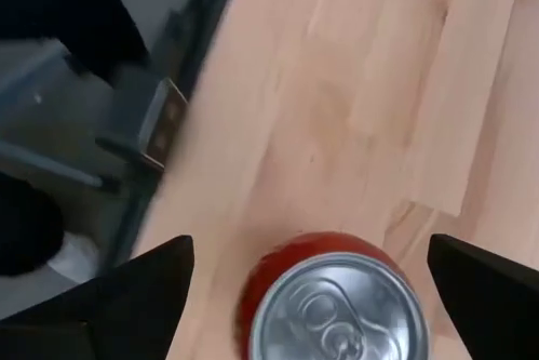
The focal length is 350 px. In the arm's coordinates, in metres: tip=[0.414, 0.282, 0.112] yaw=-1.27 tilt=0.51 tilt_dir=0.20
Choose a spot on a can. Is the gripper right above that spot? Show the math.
Can: pixel (332, 324)
Going straight down, the gripper lands at: (316, 247)
Gap right in the picture ≈ 0.005 m
Gap up in the picture ≈ -0.022 m
Picture right, in the arm's axes = (cos(yaw), sin(yaw)) = (cos(-1.27), sin(-1.27)) = (0.296, -0.955)
Picture up, in the arm's axes = (-sin(yaw), cos(yaw)) = (0.955, 0.296)
Move = gap right · picture right + gap up · picture up = 0.005 · (0.296, -0.955) + (-0.022) · (0.955, 0.296) = (-0.020, -0.011) m
Goal = tip + move = (0.414, 0.282) + (-0.020, -0.011) = (0.394, 0.271) m
Distance to move = √((-0.020)² + (-0.011)²) = 0.023 m
Lined up (within 0.02 m)? 0.023 ≥ 0.02, so no
